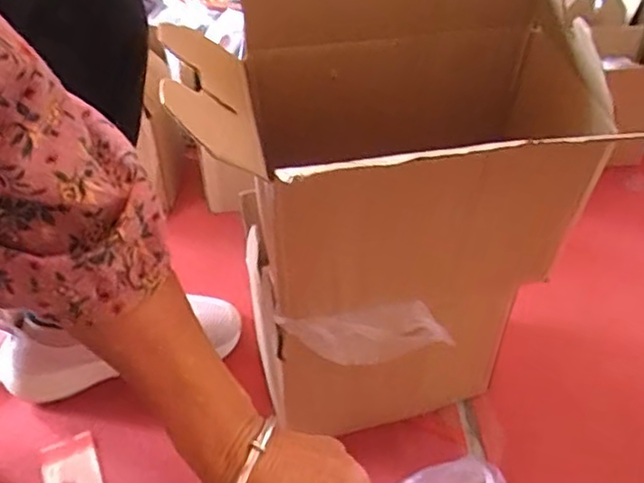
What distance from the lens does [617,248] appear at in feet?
2.890

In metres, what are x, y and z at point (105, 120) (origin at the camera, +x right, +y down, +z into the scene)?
(-0.113, -0.063, 0.330)

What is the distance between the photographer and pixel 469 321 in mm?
566

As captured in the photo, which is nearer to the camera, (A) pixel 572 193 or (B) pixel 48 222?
(B) pixel 48 222

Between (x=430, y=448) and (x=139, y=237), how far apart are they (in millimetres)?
454

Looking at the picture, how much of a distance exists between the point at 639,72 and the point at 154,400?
0.911 metres

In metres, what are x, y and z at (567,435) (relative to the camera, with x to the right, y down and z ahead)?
(0.262, 0.207, 0.663)

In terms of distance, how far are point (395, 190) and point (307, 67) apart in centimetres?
11.5

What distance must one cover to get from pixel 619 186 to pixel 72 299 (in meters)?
0.919

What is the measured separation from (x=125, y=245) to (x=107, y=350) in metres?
0.062

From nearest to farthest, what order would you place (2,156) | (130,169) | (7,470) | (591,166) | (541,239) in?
(2,156), (130,169), (591,166), (541,239), (7,470)

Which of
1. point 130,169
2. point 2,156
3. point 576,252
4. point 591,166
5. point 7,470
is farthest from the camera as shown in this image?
point 576,252

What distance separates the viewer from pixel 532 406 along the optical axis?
683 mm

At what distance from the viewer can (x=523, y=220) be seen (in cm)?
45.9

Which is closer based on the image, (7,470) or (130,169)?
(130,169)

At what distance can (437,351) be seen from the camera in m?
0.607

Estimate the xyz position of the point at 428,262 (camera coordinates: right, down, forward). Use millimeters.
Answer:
(89, 17, 515)

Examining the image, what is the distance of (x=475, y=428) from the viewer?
66.9 centimetres

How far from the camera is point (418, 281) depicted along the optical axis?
53.3 centimetres

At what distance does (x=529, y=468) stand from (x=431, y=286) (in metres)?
0.252

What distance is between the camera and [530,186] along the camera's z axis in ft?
1.415

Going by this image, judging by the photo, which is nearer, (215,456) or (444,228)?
(215,456)

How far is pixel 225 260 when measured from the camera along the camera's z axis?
925mm
